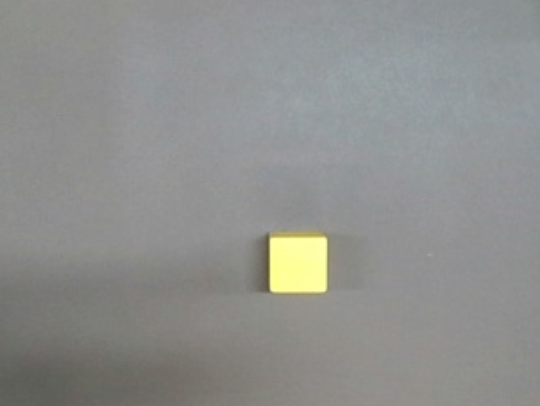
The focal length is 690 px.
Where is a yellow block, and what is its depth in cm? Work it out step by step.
Pixel: (299, 256)
Edge pixels: (298, 233), (298, 292)
Span in the image = 292 - 233 = 59 px
True span ~ 5.3 cm
Depth = focal length * true span / span in the image = 690 * 5.3 / 59 = 62.0 cm
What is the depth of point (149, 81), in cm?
63.5
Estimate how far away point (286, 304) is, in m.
0.670
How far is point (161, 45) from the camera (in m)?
0.630
